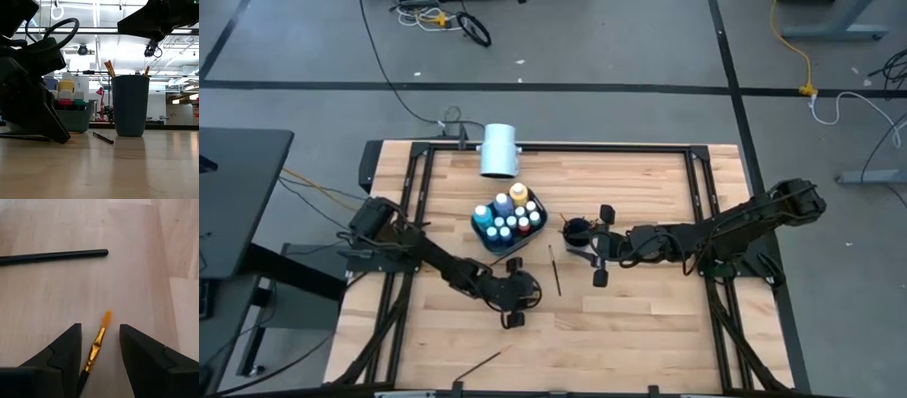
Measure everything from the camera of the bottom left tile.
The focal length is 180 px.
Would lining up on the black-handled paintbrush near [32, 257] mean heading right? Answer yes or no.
No

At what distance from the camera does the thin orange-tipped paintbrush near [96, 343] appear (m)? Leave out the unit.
0.11

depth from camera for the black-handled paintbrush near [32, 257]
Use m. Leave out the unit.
0.14

